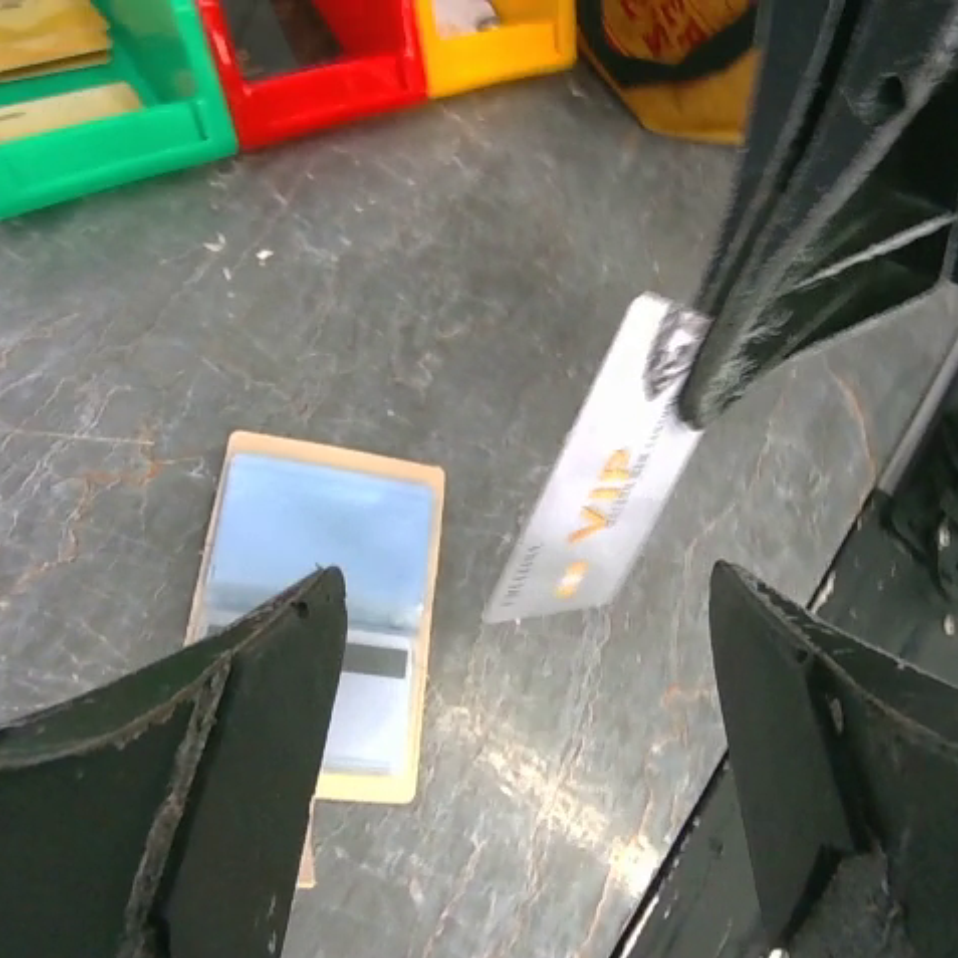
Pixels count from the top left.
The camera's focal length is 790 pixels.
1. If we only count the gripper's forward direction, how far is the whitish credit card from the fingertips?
about 50 mm
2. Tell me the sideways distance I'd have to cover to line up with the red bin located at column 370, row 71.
left: 89 mm
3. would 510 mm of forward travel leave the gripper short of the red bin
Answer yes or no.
no
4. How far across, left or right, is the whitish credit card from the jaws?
right: 25 mm
